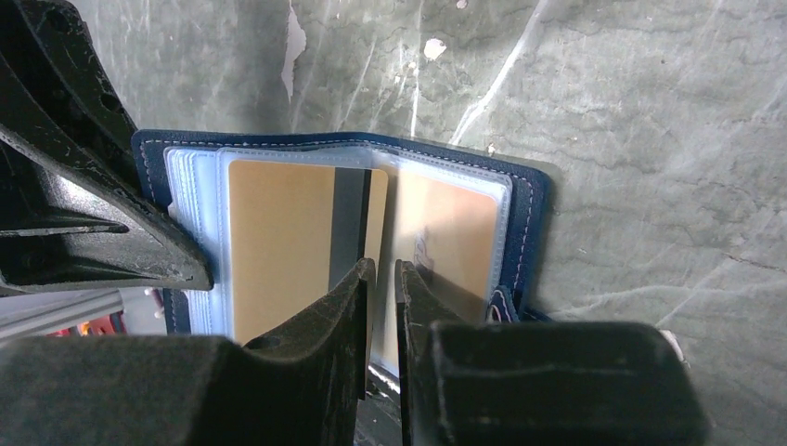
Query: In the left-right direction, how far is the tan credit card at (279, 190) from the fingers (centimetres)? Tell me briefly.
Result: It comes to 3.6 cm left.
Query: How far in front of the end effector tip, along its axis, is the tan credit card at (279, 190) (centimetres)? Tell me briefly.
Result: That'd be 1.5 cm.
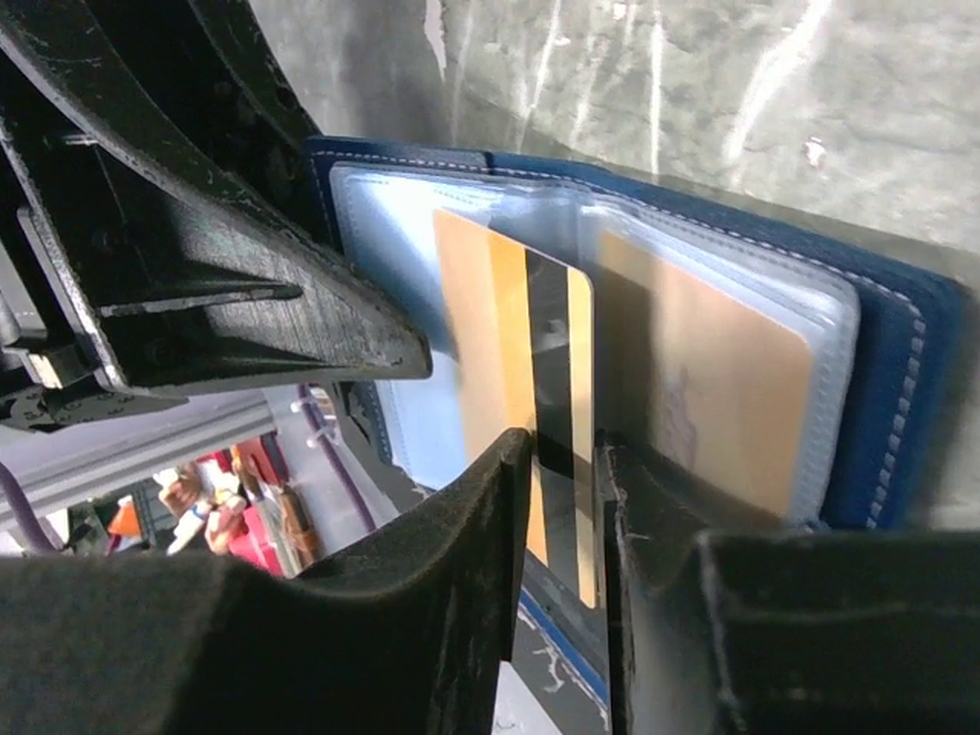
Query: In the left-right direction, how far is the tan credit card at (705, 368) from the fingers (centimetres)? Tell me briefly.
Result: It comes to 2.6 cm right.
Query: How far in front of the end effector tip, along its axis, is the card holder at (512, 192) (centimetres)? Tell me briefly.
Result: That'd be 3.5 cm.
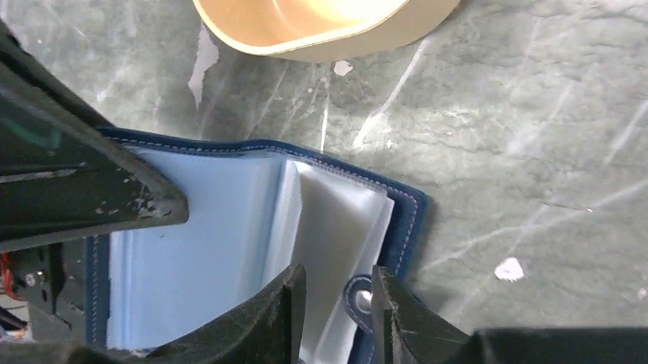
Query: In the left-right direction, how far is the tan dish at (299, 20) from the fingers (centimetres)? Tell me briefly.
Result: It comes to 1.8 cm left.
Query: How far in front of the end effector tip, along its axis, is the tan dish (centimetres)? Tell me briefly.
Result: That'd be 9.9 cm.
